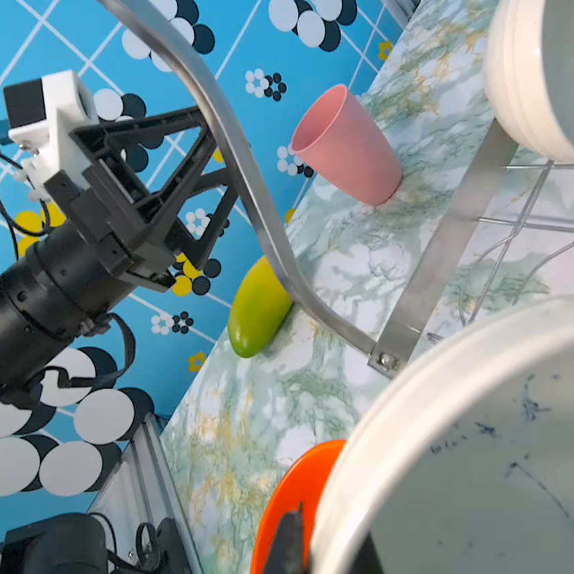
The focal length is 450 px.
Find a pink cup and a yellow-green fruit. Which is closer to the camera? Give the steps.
Pink cup: at (339, 139), depth ≈ 43.2 cm
Yellow-green fruit: at (262, 302), depth ≈ 49.5 cm
Compare the depths: 43.2 < 49.5
Answer: pink cup
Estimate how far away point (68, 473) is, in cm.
66.3
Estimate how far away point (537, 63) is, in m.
0.220
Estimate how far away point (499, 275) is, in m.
0.324
